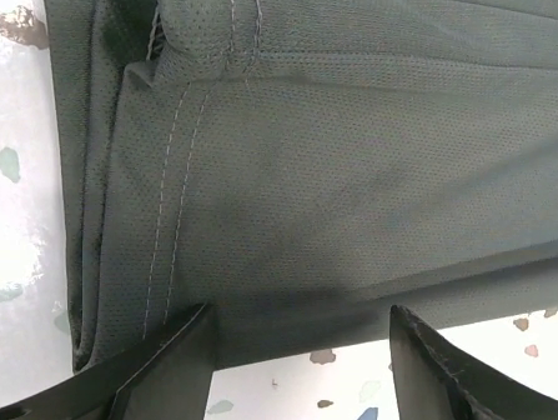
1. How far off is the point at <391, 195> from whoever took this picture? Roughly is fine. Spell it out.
sixteen centimetres
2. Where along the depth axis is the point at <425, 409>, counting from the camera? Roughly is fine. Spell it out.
ten centimetres
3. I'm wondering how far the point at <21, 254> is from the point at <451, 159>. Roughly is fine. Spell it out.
thirteen centimetres
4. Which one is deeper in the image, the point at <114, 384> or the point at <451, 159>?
the point at <451, 159>
